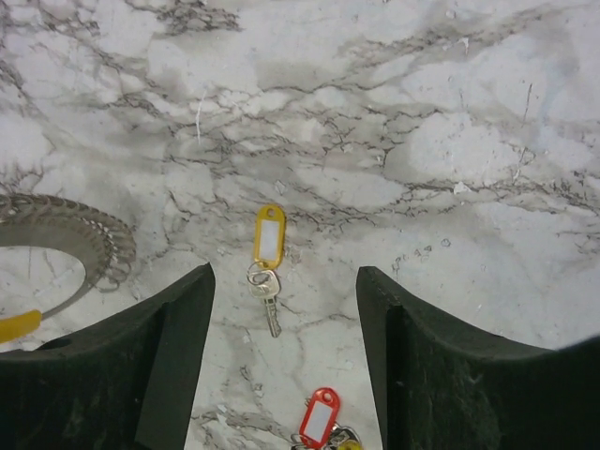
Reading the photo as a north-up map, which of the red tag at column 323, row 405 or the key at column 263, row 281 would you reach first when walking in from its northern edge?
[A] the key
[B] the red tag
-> A
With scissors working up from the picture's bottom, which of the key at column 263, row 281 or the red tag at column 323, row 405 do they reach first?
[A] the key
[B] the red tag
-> B
